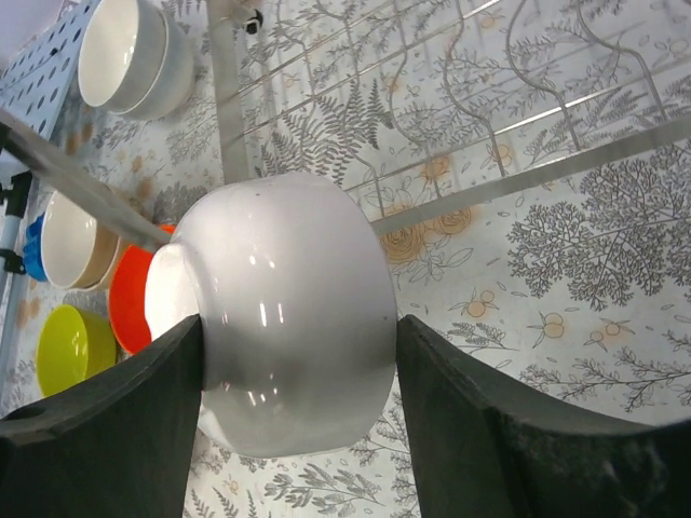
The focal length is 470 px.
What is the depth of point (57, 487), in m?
0.060
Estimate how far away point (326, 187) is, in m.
0.158
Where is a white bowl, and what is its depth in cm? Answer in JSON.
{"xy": [271, 261], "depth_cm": 13.6}
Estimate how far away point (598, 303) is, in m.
0.269
